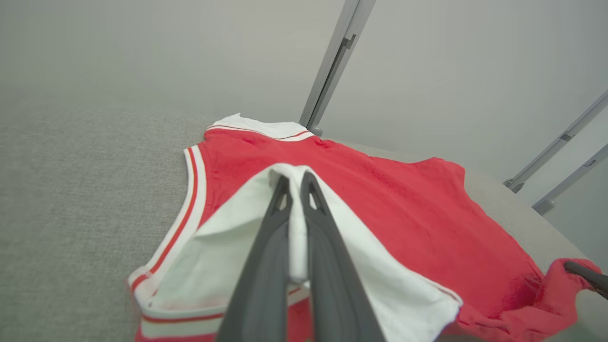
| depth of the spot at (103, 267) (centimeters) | 13.9 |
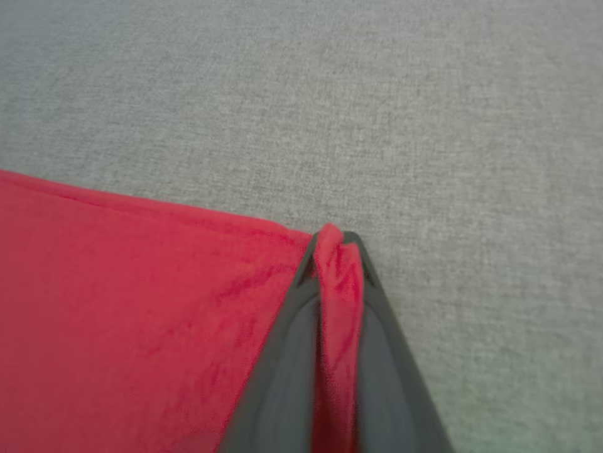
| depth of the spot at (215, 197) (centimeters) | 11.0 |
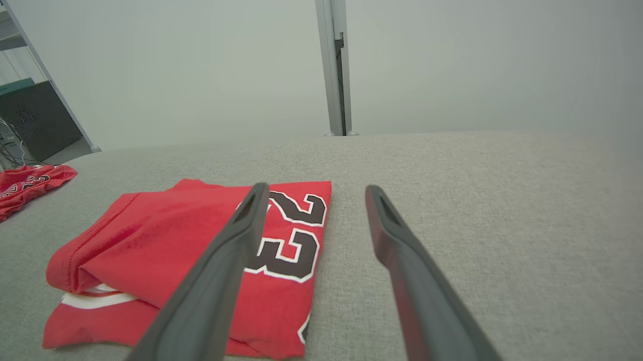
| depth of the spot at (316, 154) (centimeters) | 37.1 |
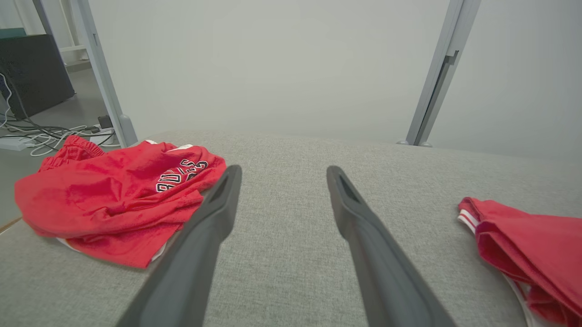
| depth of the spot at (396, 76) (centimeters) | 60.1 |
